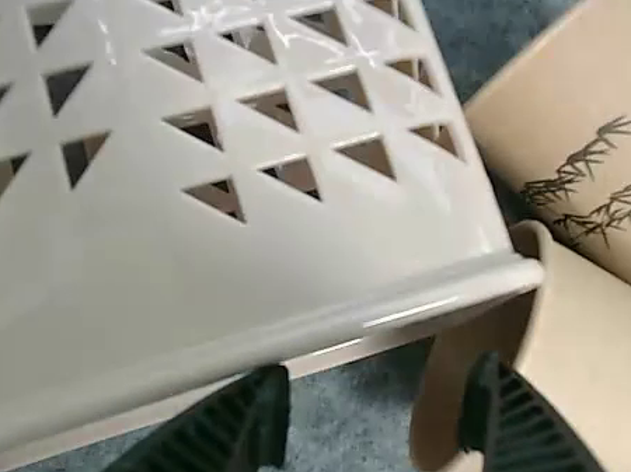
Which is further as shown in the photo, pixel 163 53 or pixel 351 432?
pixel 351 432

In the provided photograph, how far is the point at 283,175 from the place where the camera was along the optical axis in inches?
6.20

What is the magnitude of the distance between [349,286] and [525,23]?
168 millimetres

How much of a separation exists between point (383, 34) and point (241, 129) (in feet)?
0.152

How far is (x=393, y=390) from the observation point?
0.222 metres

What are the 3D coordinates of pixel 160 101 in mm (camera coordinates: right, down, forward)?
(-39, -33, 160)

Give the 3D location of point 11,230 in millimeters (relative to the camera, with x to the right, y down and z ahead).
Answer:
(-71, -1, 150)

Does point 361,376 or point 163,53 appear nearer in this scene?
point 163,53

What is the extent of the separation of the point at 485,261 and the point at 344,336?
39 millimetres

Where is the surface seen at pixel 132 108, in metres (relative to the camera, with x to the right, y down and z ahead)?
(-0.045, -0.032, 0.159)

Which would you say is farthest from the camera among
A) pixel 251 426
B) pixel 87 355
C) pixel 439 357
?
pixel 439 357

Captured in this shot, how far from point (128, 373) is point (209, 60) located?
8.0 cm

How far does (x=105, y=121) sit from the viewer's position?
0.517 feet

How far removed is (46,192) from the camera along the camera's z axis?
0.501 ft

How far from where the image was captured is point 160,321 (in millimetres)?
145

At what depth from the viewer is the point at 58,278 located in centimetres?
14.7

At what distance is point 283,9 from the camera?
0.557 feet

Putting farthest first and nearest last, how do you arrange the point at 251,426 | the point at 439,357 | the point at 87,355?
the point at 439,357
the point at 87,355
the point at 251,426

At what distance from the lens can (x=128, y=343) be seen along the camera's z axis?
14.3 centimetres

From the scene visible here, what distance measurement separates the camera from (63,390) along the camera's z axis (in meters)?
0.140

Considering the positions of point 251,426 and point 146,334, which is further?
point 146,334

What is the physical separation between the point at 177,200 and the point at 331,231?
3.8 cm

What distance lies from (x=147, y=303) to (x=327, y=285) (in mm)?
42
